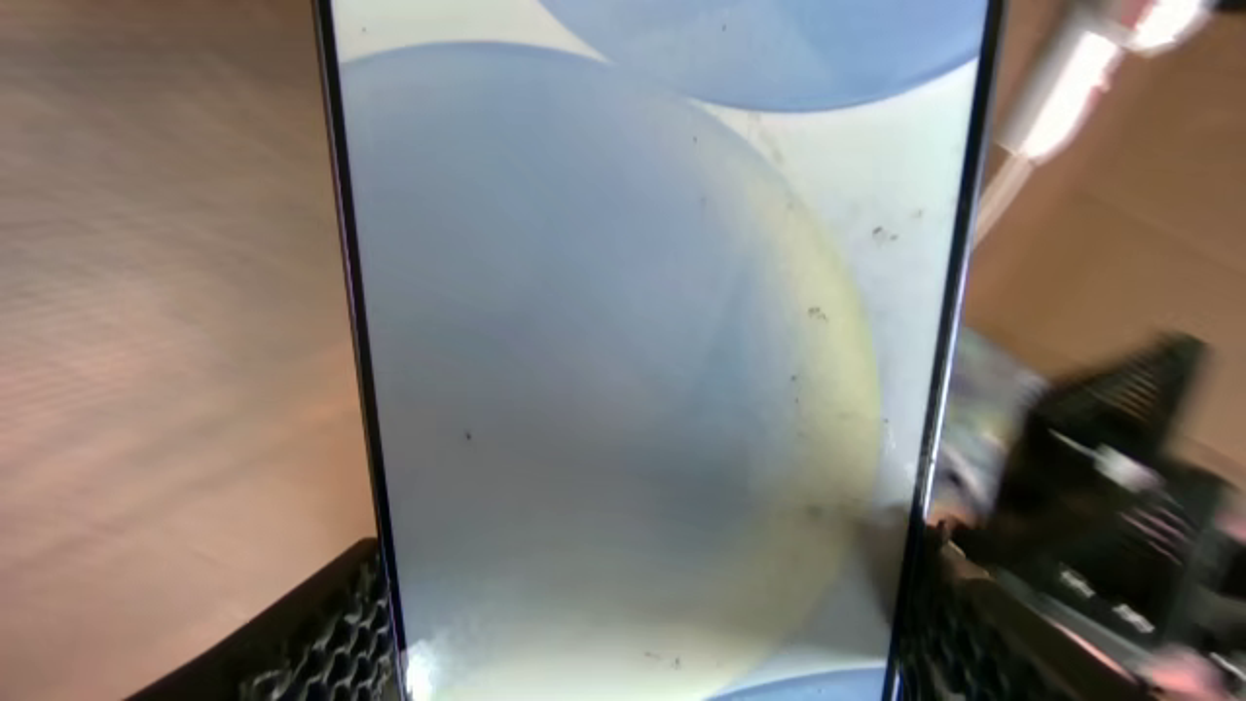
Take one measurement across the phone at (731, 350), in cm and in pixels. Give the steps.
Physical size ≈ 7.5 cm
Endpoints: (357, 350), (949, 350)
Apparent size = 949 - 357 = 592 px
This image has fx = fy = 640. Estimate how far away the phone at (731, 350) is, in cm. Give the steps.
Distance = focal length × physical size / apparent size = 640 × 7.5 / 592 = 8.1 cm
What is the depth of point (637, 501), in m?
0.087
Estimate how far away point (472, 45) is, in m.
0.069
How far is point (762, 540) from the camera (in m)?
0.089
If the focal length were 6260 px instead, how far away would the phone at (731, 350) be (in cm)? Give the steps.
Distance = focal length × physical size / apparent size = 6260 × 7.5 / 592 = 79.3 cm
